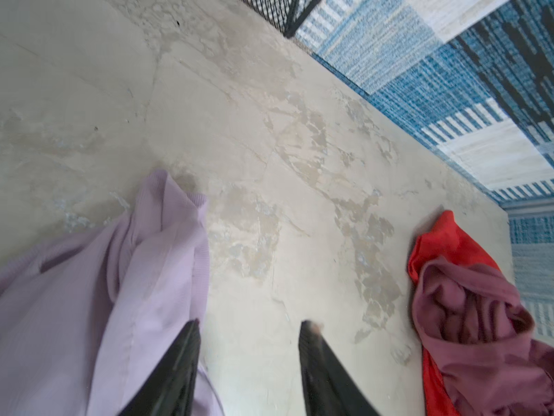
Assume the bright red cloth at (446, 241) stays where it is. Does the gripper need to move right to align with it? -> Yes.
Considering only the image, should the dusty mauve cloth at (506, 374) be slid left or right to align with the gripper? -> left
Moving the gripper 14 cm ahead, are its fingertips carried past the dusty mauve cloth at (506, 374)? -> Yes.
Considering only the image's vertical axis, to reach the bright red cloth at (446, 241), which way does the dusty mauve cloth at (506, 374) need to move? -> up
